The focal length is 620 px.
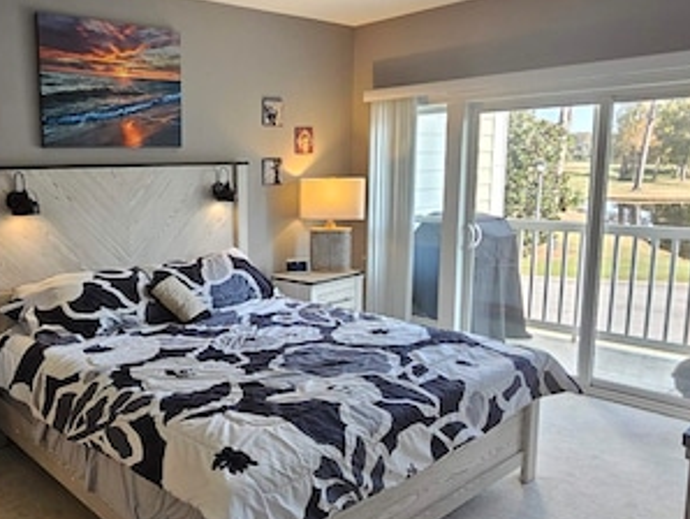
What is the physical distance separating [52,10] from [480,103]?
2913 millimetres

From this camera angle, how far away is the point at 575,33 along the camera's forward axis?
4.20 meters

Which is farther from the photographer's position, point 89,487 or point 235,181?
point 235,181

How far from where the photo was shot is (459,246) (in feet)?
16.0

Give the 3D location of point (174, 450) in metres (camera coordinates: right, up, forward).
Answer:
(-0.54, -0.60, 1.86)

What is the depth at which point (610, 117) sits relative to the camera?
4.24 metres

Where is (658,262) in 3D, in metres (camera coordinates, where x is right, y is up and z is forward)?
(1.81, -0.02, 4.40)

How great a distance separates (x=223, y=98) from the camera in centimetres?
415

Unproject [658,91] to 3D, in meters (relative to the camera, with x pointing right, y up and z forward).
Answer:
(1.67, 0.95, 4.06)

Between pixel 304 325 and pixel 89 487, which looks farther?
pixel 304 325

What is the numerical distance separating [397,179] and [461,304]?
1046mm

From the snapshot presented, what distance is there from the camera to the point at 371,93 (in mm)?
4920

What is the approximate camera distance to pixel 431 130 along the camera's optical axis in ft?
16.2

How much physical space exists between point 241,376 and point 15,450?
153 cm

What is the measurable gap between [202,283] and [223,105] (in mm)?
1382

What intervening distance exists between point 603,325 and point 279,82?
2.74m

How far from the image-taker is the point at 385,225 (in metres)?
5.12

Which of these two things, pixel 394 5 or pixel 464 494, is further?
pixel 394 5

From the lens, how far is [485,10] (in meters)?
4.49

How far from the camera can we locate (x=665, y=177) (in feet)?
13.8

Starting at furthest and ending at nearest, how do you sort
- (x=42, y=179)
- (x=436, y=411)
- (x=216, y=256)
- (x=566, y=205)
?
1. (x=566, y=205)
2. (x=216, y=256)
3. (x=42, y=179)
4. (x=436, y=411)

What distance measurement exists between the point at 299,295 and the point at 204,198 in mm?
954

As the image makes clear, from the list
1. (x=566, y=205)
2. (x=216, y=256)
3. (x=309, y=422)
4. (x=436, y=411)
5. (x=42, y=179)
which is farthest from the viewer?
(x=566, y=205)
